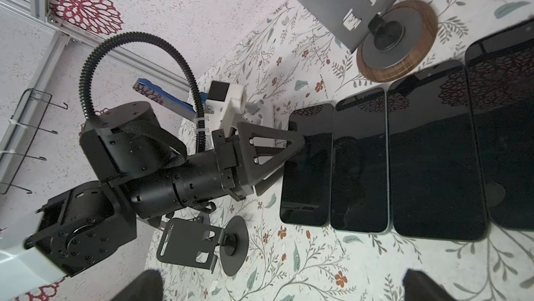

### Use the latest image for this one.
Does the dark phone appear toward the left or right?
right

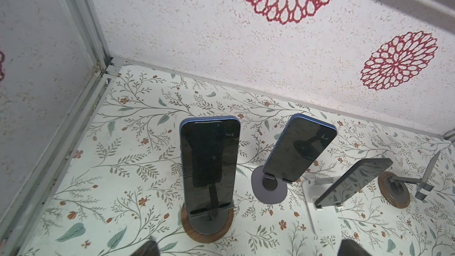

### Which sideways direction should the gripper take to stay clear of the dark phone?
left

